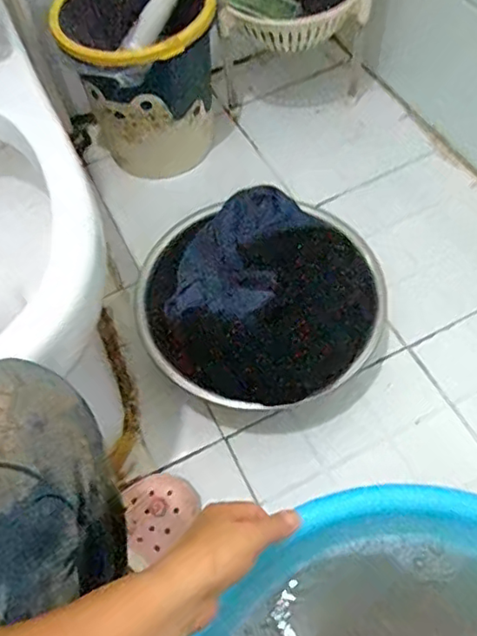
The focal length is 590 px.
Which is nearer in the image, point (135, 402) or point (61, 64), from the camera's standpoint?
point (135, 402)

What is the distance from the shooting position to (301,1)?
100.1 cm

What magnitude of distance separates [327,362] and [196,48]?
0.507 metres

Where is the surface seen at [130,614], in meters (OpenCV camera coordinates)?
(-0.063, 0.173, 0.348)

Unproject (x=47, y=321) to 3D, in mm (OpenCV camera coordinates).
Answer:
(-144, 3, 439)

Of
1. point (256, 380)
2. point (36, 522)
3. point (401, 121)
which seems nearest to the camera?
point (36, 522)

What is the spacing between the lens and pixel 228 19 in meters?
0.969

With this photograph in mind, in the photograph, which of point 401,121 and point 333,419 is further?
point 401,121

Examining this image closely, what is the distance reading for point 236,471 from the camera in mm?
798

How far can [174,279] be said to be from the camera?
81.4 cm

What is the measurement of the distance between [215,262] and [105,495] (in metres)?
0.423

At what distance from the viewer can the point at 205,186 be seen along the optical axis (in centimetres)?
104.8

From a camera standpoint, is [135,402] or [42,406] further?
[135,402]

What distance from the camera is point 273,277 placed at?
72.9 cm

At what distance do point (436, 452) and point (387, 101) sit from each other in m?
0.669

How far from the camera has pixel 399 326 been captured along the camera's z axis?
0.882 m

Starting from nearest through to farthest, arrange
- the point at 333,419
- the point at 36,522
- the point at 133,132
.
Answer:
the point at 36,522 → the point at 333,419 → the point at 133,132

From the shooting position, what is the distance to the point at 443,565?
0.497m

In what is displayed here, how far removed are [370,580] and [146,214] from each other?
714mm

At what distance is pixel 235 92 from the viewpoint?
1.123m

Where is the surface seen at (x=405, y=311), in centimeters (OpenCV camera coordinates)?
(25.4, -1.0, 90.1)

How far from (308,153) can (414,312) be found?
39.1 cm

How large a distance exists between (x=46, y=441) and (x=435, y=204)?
0.851 meters
